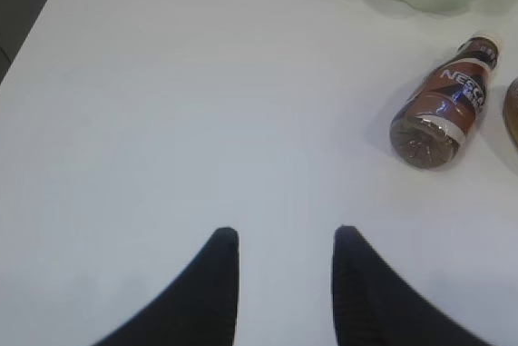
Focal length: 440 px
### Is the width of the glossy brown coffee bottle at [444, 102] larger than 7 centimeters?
No

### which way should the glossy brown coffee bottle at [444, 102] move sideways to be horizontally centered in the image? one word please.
Left

